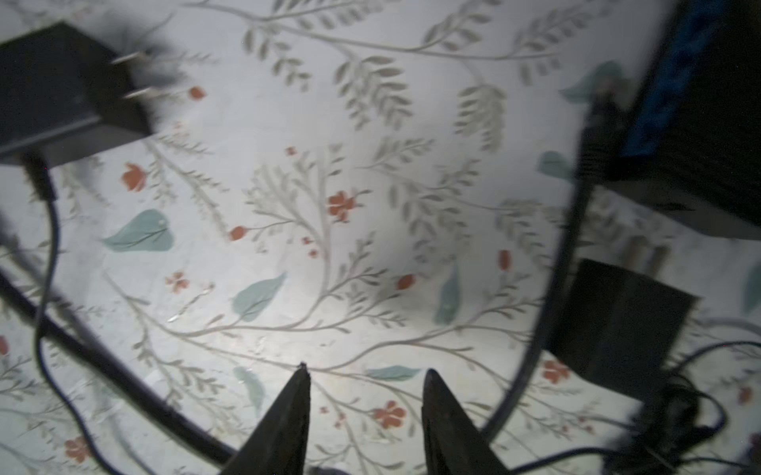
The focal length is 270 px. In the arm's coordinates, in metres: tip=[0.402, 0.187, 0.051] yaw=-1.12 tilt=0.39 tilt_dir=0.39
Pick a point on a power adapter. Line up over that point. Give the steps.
Power adapter: at (67, 113)
Spot straight below the gripper: (361, 330)
Error right in the picture: about -0.110 m
Error up in the picture: about 0.091 m
Picture right, in the arm's axes = (cos(yaw), sin(yaw)) = (cos(-1.12), sin(-1.12)) = (0.436, -0.900)
Picture up, in the arm's axes = (-sin(yaw), cos(yaw)) = (0.900, 0.436)
Move = error right * picture right + error up * picture up = -0.110 * (0.436, -0.900) + 0.091 * (0.900, 0.436) = (0.034, 0.139) m
Target = tip + move = (0.402, 0.187) + (0.034, 0.139) = (0.436, 0.326) m
Length of the move = sqrt(0.034^2 + 0.139^2) = 0.143 m
Lined up already (within 0.02 m)? 0.143 >= 0.02, so no
